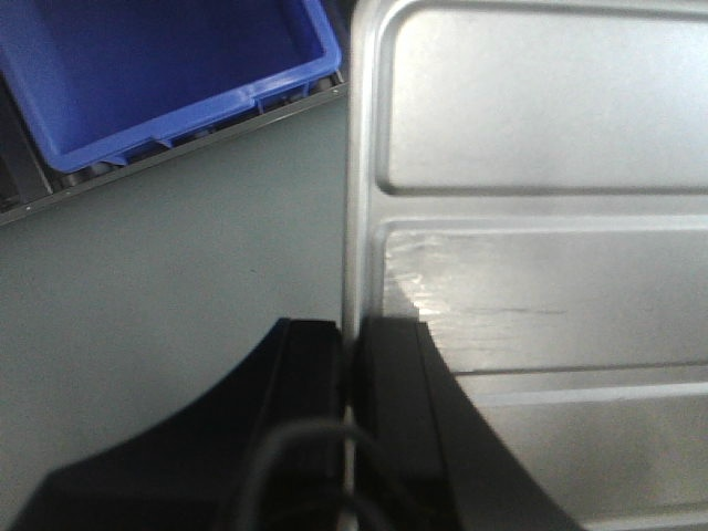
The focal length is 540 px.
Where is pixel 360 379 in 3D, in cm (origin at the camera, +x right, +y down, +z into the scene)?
(0.3, 2.5, 9.8)

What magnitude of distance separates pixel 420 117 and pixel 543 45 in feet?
0.091

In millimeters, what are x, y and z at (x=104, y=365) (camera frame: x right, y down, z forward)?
(-404, 213, 932)

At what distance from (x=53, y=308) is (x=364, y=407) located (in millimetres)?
978

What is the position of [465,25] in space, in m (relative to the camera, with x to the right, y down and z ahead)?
(0.024, -0.042, 0.107)

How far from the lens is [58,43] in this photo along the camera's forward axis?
2.509 ft

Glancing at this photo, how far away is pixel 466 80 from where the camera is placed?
0.363 ft

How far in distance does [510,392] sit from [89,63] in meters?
0.809

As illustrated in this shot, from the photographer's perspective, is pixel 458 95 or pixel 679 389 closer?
pixel 458 95

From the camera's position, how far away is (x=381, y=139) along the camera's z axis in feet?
0.364

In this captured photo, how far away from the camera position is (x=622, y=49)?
0.369 ft

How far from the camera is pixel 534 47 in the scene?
0.110 m

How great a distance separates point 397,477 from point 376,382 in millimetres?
20

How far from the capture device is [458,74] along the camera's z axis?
110 millimetres

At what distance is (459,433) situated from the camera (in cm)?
7.6

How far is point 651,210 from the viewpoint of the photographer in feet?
0.436

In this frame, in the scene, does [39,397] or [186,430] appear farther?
[39,397]

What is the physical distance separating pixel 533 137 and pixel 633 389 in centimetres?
8.0

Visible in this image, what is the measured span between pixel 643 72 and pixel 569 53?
0.058 feet

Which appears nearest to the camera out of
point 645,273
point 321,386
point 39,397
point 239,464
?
point 239,464

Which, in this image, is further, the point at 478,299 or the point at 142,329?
the point at 142,329

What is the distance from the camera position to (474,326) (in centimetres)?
13.6

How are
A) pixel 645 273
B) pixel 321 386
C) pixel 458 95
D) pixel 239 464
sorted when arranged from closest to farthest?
pixel 239 464, pixel 321 386, pixel 458 95, pixel 645 273
